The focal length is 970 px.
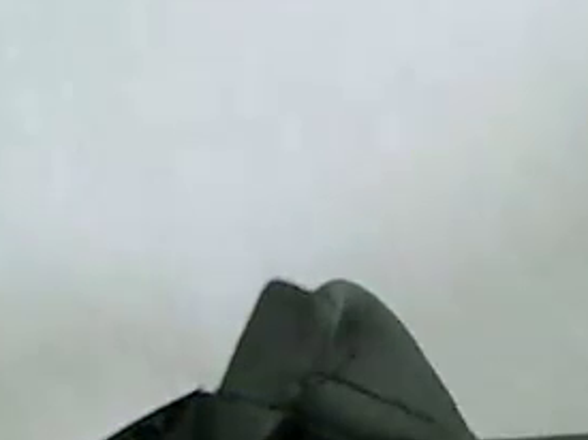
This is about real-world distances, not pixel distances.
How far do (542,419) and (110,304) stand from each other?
12.3 centimetres

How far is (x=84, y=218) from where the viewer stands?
0.28 meters

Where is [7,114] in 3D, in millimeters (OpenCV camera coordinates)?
(-87, -32, 296)

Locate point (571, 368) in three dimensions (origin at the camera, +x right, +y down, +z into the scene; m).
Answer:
(0.070, 0.038, 0.247)

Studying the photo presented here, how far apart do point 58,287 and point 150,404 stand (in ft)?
0.15

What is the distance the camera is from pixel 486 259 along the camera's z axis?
10.08 inches

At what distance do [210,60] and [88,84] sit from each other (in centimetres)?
3.8

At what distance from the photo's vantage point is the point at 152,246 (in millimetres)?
279

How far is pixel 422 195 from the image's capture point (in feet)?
0.86

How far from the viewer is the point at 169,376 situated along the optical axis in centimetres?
27.2

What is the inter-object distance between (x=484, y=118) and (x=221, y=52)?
0.08 m

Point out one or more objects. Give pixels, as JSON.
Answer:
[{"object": "black fabric", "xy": [343, 359]}]

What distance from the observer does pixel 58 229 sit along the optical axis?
287 mm

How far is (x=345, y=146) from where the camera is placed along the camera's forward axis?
270 mm

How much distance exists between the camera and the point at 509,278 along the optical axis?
0.833 ft
